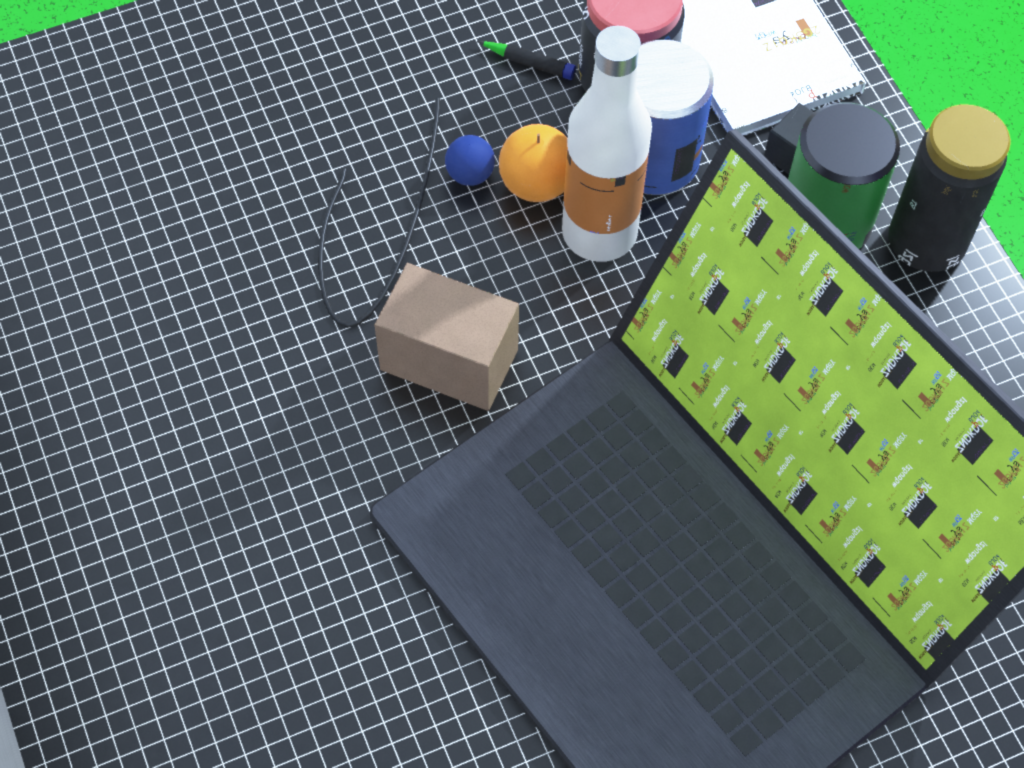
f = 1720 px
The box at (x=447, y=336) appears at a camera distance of 1.2 m.
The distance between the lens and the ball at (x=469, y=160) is 1.4 m.
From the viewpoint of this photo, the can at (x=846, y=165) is 1.3 m away.
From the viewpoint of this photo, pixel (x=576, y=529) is 1.2 m away.
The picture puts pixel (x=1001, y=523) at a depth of 1.1 m.
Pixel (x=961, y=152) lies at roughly 1.2 m from the camera.
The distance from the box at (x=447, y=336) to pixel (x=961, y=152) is 0.4 m.
